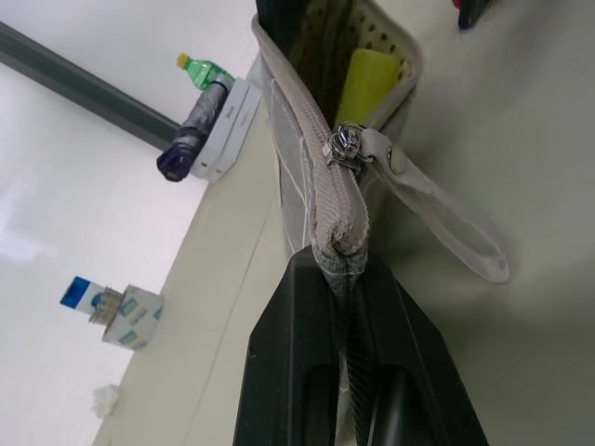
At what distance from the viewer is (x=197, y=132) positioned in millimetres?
595

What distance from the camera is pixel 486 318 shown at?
10.6 centimetres

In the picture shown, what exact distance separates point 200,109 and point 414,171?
23.26 inches

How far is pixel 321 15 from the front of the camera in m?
0.163

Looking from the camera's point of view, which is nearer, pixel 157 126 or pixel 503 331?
pixel 503 331

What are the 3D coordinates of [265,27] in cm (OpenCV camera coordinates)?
(-1.3, -8.1, 14.8)

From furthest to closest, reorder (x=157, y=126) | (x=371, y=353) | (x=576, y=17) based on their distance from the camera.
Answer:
1. (x=157, y=126)
2. (x=576, y=17)
3. (x=371, y=353)

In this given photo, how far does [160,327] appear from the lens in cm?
51.3

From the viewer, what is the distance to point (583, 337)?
83mm

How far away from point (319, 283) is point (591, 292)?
6.7cm

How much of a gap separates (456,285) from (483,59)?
0.108m

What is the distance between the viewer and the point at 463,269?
0.397ft

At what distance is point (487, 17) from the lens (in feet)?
0.573

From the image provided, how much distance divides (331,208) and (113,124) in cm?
103.2

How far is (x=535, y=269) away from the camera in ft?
0.328

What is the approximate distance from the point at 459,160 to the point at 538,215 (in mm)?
46

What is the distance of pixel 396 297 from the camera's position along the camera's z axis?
7.1 cm

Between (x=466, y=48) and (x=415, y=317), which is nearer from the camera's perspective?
(x=415, y=317)

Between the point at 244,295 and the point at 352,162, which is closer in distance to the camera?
the point at 352,162

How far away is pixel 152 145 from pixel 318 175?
3.310ft

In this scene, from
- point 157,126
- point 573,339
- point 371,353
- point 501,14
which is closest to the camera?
point 371,353

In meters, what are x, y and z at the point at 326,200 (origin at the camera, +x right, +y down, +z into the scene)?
(0.006, -0.005, 0.077)

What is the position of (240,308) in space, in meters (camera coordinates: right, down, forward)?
(-0.046, 0.067, 0.294)
